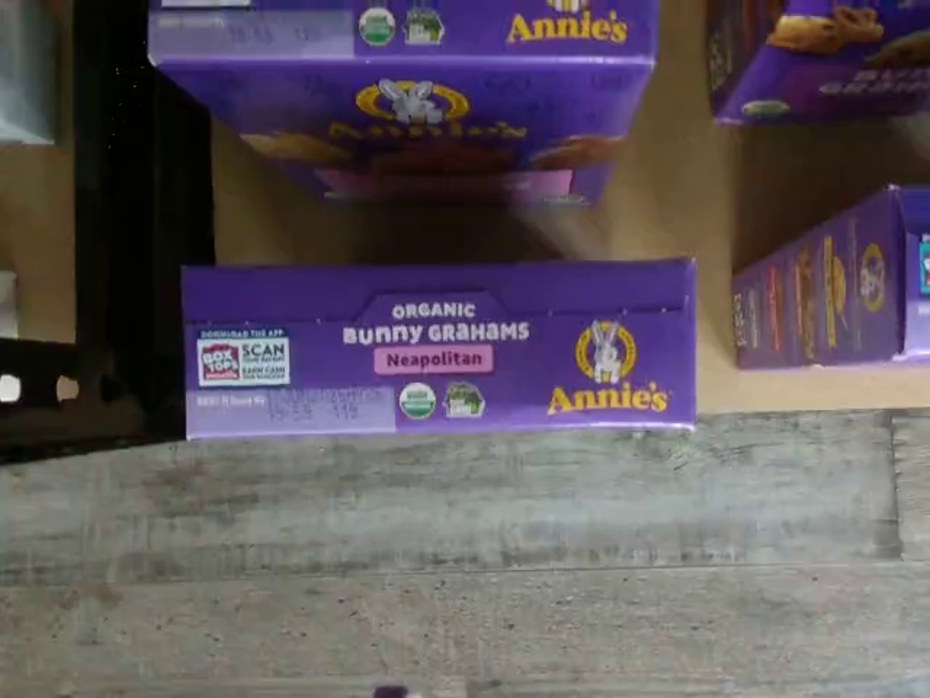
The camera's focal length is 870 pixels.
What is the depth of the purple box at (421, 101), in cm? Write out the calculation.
Physical span ≈ 13.1 cm
Opposite edges: (201, 101), (638, 101)
Span in pixels = 638 - 201 = 437 px
Depth = focal length * physical span / span in pixels = 870 * 13.1 / 437 = 26.1 cm
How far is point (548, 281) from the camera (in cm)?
22.9
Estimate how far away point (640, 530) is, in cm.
49.2
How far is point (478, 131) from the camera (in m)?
0.290
